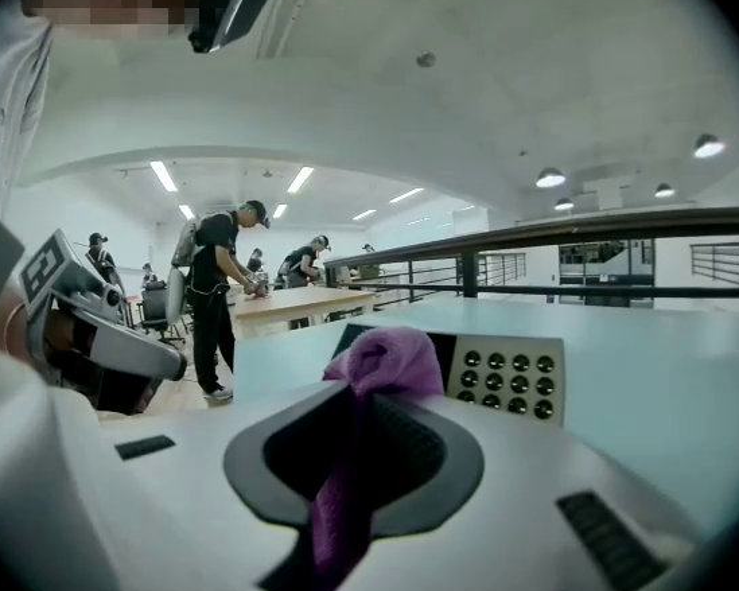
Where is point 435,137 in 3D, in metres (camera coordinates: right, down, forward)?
(1.109, -2.539, 2.691)

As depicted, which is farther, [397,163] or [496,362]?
[397,163]

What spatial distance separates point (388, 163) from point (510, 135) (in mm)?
2539

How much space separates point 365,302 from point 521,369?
1.168 m

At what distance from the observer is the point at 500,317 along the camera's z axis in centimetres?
52.0

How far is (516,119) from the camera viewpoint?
7.276 ft

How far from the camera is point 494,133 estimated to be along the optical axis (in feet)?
8.701

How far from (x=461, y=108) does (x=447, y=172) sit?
1.094m

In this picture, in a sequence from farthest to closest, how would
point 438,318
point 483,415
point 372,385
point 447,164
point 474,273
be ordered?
point 447,164 > point 474,273 > point 438,318 > point 372,385 > point 483,415

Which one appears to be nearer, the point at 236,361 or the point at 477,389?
the point at 477,389

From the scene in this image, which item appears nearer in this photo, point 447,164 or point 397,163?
point 397,163

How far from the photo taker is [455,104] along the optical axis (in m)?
2.163

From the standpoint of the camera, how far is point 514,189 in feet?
14.284

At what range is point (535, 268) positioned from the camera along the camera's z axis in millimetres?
5622

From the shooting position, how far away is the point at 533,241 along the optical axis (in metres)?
0.626

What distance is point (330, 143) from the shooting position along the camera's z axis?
75.94 inches

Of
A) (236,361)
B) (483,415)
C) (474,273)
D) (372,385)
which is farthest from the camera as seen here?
(474,273)

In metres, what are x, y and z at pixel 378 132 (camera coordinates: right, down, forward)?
(0.148, -2.148, 2.216)

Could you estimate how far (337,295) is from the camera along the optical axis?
130.1cm

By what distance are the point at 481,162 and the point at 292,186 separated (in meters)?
4.033

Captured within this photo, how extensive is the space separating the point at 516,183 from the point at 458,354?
626.8cm

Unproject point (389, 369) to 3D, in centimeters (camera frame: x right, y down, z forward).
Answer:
(0.9, 3.4, 9.1)

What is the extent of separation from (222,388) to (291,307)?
1.160m
